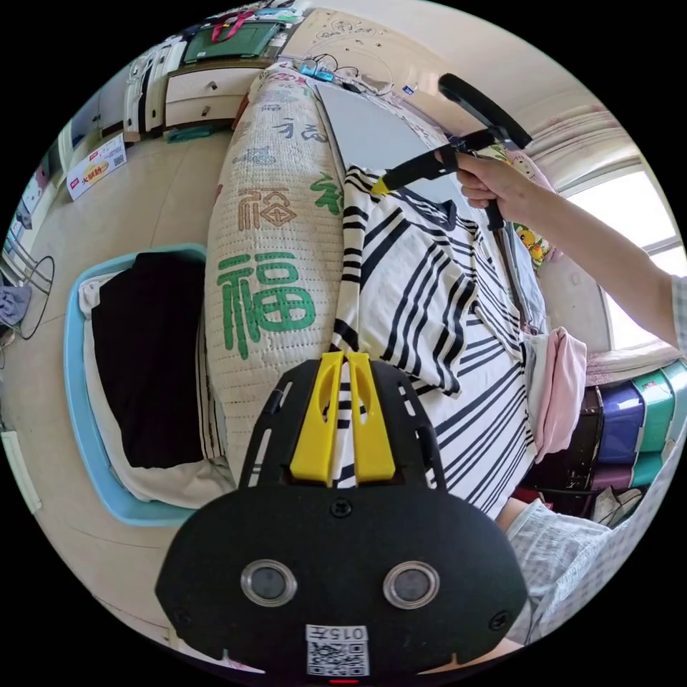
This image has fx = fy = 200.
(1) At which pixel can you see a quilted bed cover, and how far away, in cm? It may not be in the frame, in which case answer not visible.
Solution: 275,271, 22.8 centimeters
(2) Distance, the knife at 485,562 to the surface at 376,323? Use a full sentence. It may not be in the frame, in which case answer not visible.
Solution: not visible
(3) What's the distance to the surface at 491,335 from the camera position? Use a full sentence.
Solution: The camera's distance to the surface at 491,335 comes out to 42.9 centimeters.
